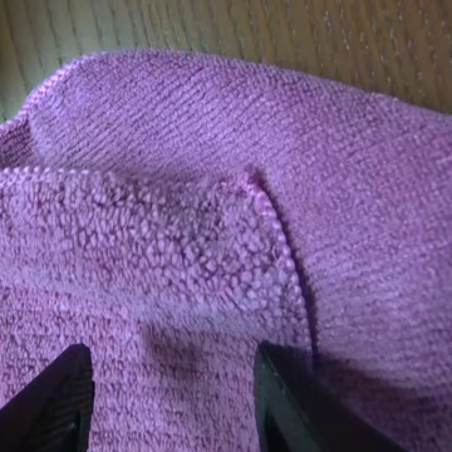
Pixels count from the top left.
Point the gripper at the cloth at column 212, row 205: going by the camera picture, up or down?
up
How far ahead along the tool axis is the cloth at column 212, row 205 from the TCP, in mm? Number only.
15
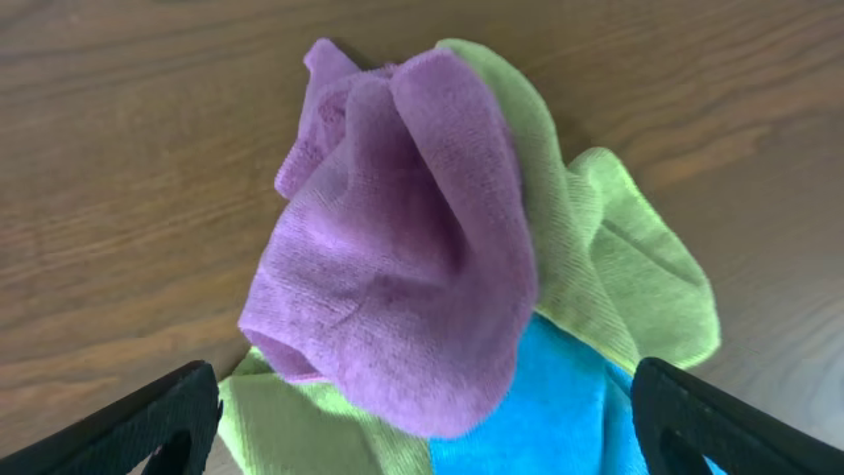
Point the gripper at the yellow-green cloth at column 294, row 433: going by the camera picture, up or down?
down
How far ahead along the tool axis is the yellow-green cloth at column 294, row 433 from the TCP, in mm? Number only.
95
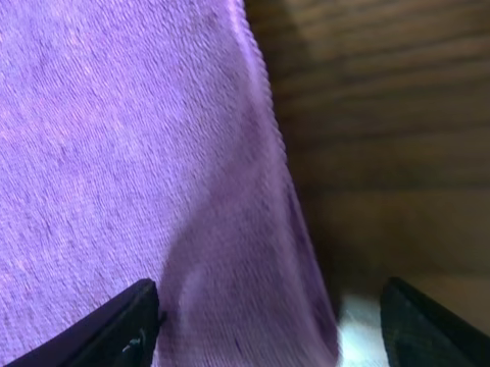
Point the gripper at the cloth at column 117, row 184: going by the camera picture, up or down?
up
How far ahead along the tool axis is the cloth at column 117, row 184 from the TCP, in mm? Number only.
30
